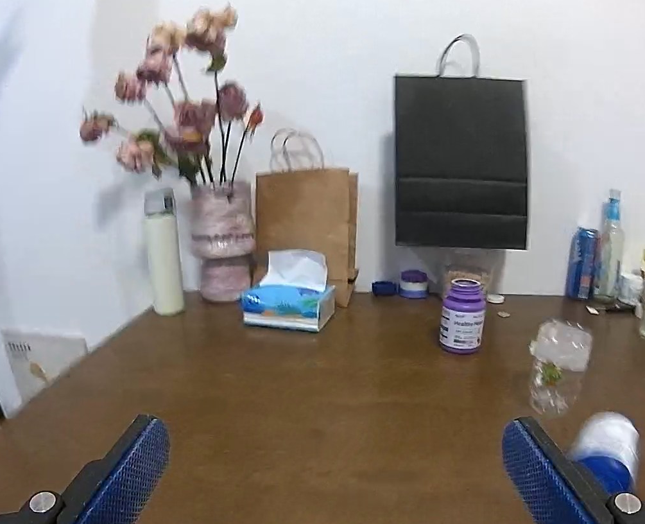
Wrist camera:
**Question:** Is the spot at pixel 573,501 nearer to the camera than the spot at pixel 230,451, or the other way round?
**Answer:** The spot at pixel 573,501.

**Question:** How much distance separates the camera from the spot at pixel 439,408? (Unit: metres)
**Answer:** About 0.402 m.

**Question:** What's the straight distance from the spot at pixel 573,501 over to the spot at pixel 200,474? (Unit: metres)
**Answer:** About 0.320 m.

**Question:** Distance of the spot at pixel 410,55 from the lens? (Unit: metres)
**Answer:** About 0.757 m.

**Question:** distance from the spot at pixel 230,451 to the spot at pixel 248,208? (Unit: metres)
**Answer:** About 0.533 m.

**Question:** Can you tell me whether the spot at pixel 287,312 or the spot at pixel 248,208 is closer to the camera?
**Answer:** The spot at pixel 287,312.

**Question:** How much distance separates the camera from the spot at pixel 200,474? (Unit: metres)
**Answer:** About 0.300 m.

